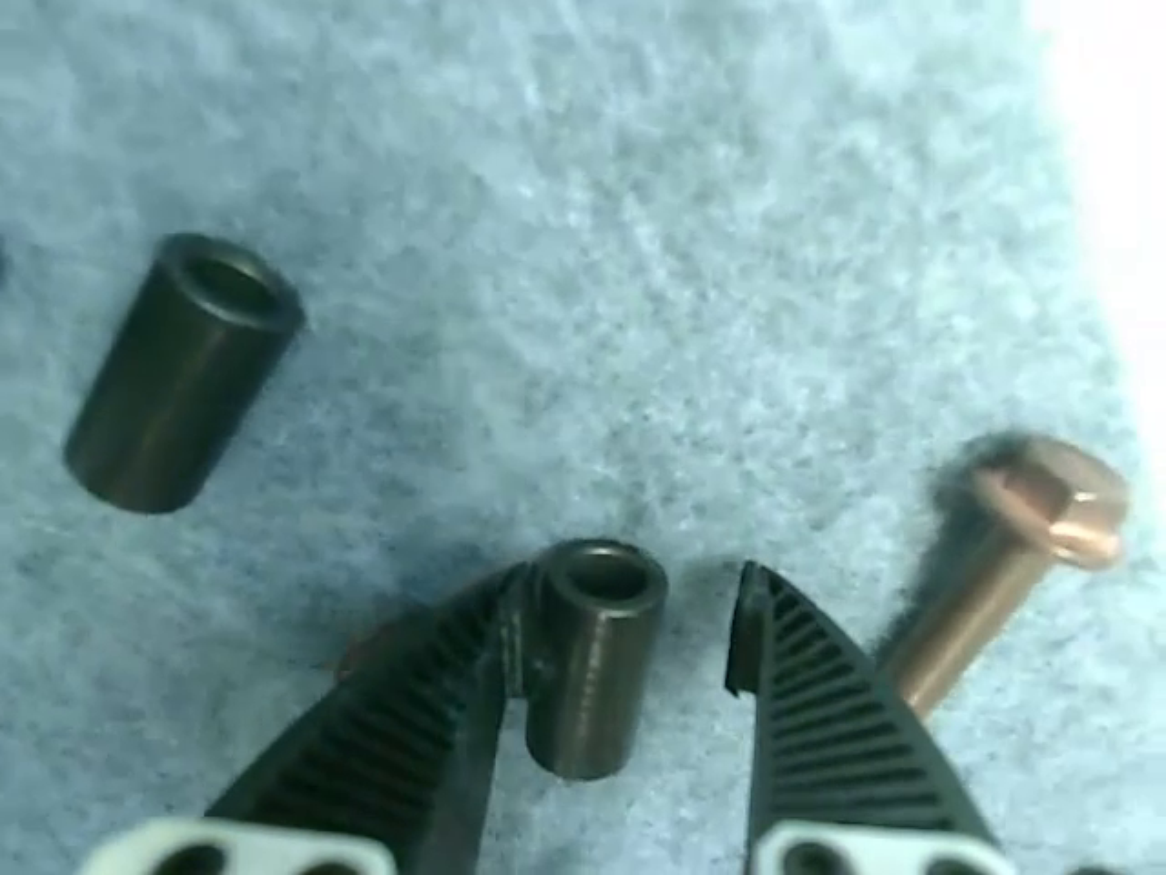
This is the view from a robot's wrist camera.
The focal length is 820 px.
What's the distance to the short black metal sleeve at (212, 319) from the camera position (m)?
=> 0.095 m
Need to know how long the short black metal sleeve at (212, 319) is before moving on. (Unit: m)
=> 0.037 m
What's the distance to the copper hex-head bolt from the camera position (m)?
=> 0.102 m
